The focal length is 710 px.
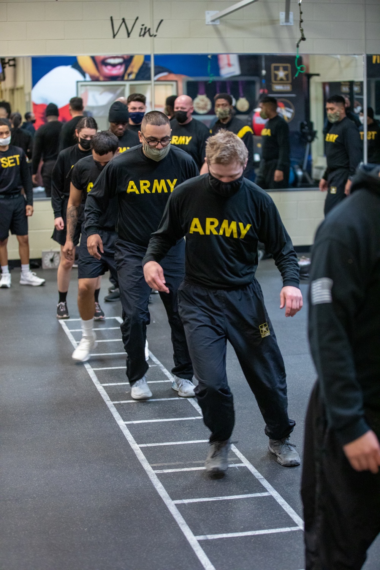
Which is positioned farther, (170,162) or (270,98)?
(270,98)

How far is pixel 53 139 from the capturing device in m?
9.61

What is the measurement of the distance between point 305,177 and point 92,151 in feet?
19.5

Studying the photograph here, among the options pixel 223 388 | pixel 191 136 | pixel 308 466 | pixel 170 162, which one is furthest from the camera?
pixel 191 136

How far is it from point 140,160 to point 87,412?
170cm

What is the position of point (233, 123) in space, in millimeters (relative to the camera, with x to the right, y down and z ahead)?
(552, -2047, 9016)

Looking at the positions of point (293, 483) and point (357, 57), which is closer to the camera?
point (293, 483)

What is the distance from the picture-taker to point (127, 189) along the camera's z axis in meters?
4.76

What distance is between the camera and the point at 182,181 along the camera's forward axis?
4.84m

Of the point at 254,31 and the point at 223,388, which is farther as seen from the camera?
the point at 254,31

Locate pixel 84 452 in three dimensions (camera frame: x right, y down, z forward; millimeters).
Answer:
(-601, 951, 4035)

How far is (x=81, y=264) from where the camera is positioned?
556 centimetres

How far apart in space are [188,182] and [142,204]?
122 centimetres

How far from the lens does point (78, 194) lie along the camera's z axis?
6.09m

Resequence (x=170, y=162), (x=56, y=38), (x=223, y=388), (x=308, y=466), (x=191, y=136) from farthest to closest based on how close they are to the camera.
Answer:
(x=56, y=38) > (x=191, y=136) > (x=170, y=162) > (x=223, y=388) > (x=308, y=466)

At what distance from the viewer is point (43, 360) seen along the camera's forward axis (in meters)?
5.85

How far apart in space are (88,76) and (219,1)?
2.19 metres

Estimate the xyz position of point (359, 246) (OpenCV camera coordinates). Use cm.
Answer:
(48, -11, 200)

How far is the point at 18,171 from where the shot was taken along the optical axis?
341 inches

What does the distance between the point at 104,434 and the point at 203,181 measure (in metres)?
1.70

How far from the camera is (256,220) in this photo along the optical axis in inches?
141

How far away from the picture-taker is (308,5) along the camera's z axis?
10.6 m

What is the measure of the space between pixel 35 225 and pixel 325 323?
8.65m
